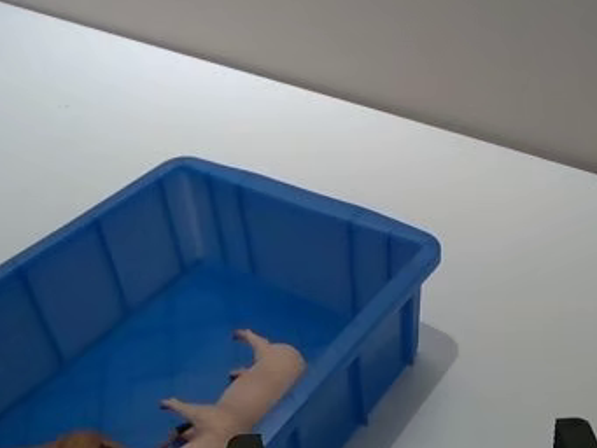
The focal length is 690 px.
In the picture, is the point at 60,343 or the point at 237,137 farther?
the point at 237,137

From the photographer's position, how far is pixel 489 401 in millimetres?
341

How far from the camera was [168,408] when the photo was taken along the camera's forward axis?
32.4 cm

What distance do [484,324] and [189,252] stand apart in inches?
7.34

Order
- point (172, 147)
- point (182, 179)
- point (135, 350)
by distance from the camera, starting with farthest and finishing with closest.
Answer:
1. point (172, 147)
2. point (182, 179)
3. point (135, 350)

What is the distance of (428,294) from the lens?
41.2 cm

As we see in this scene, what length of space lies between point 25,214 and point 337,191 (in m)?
0.226

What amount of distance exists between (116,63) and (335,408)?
1.728ft

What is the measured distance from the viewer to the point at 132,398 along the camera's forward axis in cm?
36.3

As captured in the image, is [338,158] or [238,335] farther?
[338,158]

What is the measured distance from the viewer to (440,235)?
460 mm

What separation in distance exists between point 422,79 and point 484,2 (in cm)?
8.8

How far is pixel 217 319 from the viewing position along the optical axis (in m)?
0.406

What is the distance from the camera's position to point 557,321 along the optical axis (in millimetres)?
383

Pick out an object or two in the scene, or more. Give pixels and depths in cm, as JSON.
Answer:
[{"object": "box", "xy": [252, 251], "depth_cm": 41.8}]

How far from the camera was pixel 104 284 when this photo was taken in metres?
0.393

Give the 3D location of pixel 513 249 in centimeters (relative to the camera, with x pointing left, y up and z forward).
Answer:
(-14.2, -1.7, 44.1)

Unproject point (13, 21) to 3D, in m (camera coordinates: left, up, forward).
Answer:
(0.317, 0.226, 0.838)
